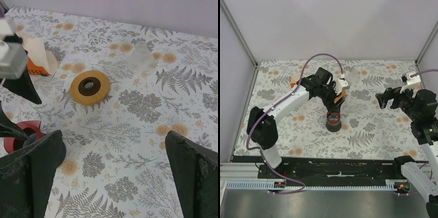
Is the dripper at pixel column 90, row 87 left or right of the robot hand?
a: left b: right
a
